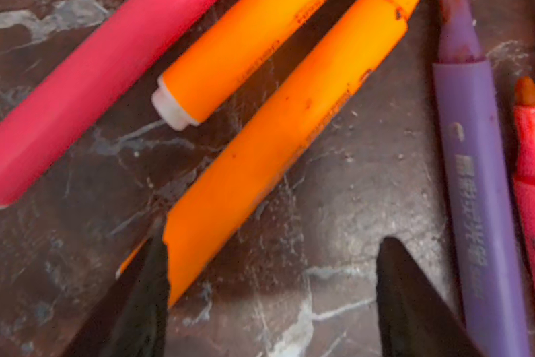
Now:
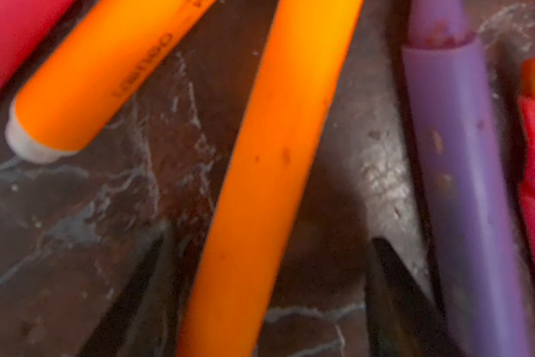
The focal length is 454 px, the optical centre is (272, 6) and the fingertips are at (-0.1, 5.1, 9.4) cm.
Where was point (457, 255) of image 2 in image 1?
[470, 220]
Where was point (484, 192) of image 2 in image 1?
[491, 169]
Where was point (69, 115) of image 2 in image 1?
[203, 92]
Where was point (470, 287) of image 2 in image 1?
[481, 245]
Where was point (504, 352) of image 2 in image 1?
[505, 304]
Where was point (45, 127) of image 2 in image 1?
[186, 100]
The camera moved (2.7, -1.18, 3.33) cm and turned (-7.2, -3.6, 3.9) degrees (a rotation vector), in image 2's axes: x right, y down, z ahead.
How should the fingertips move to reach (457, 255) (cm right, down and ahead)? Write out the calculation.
Match in image 1: (470, 220)
Lens distortion: small
Without the rotation = (470, 220) rotated by (7.2, 3.6, -3.9) degrees = (507, 145)
Shift in y = 145 - 255 = -110 px
Pixels from centre = 145 - 6 = 139 px
Depth = (focal length × move down - pixels from centre × move ahead) / shift = (454 × (-1.18) - 139 × 3.33) / (-110) = (-535.72 - 462.87) / (-110) = -998.59 / (-110) = 9.1 cm
Right of the camera ≈ 3.7 cm
Down from the camera ≈ 4.7 cm
Offset = (right, down, depth) - fingertips = (3.7, 4.7, 9.1) - (-0.1, 5.1, 9.4) = (3.8, -0.4, -0.3) cm
Between the fingers? maybe
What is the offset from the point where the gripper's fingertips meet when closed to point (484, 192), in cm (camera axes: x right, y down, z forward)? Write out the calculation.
Match in image 1: (491, 169)
Lens distortion: small
Without the rotation = (491, 169) rotated by (7.2, 3.6, -3.9) degrees = (528, 95)
Shift in y = 95 - 192 = -97 px
Pixels from centre = 95 - 6 = 89 px
Depth = (focal length × move down - pixels from centre × move ahead) / shift = (454 × (-1.18) - 89 × 3.33) / (-97) = (-535.72 - 296.37) / (-97) = -832.09 / (-97) = 8.6 cm
Right of the camera ≈ 4.0 cm
Down from the camera ≈ 3.3 cm
Offset = (right, down, depth) - fingertips = (4.0, 3.3, 8.6) - (-0.1, 5.1, 9.4) = (4.1, -1.8, -0.8) cm
Between the fingers? no
